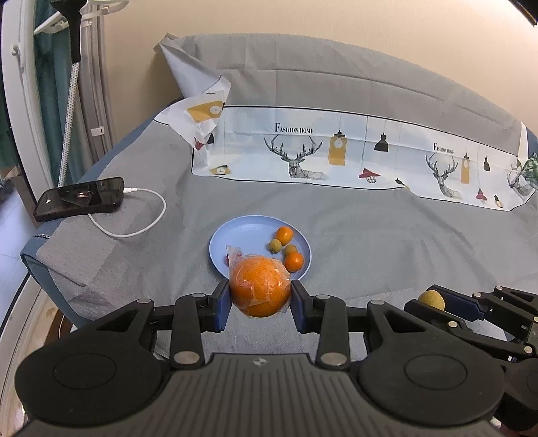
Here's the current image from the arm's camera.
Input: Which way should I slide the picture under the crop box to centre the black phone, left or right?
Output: Right
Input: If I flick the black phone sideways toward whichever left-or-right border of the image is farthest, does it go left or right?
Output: Right
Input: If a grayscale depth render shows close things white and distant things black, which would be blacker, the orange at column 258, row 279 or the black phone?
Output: The black phone
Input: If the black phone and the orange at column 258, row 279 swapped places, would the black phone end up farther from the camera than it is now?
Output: No
